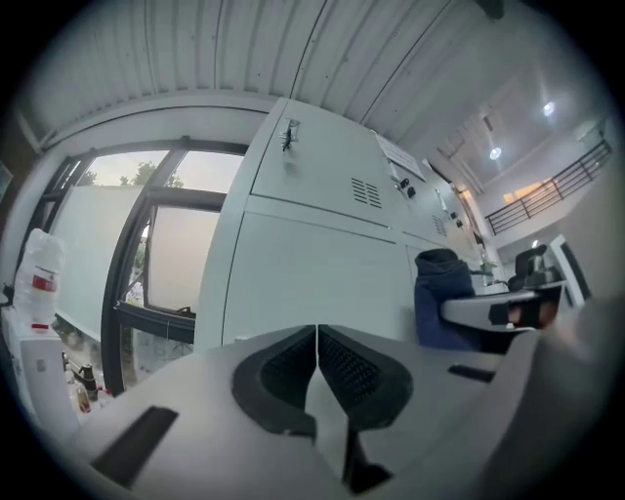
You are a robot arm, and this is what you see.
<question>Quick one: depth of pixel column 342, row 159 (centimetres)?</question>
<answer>29.6</answer>
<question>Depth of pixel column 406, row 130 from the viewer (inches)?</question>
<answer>45.9</answer>
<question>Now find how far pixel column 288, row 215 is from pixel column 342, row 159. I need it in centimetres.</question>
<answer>20.5</answer>
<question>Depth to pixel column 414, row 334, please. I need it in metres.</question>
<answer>0.206</answer>
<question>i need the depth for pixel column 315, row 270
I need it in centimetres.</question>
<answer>18.7</answer>
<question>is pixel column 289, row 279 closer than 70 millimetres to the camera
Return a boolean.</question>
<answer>false</answer>
